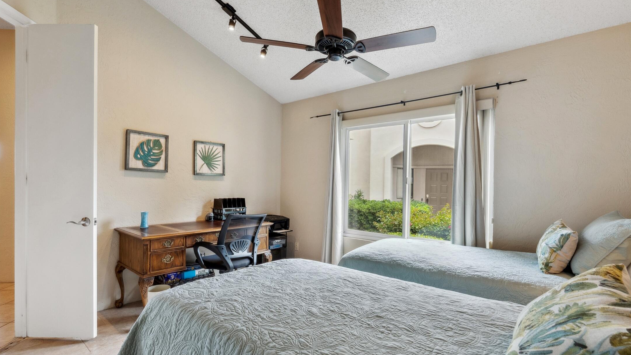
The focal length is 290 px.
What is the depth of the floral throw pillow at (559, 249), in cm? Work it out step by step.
Opposite edges: (569, 228), (541, 270)
Physical size ≈ 35.3 cm
Size in the image = √((569 - 541)² + (270 - 228)²) = 50 px
Depth = focal length × physical size / size in the image = 290 × 35.3 / 50 = 204.7 cm
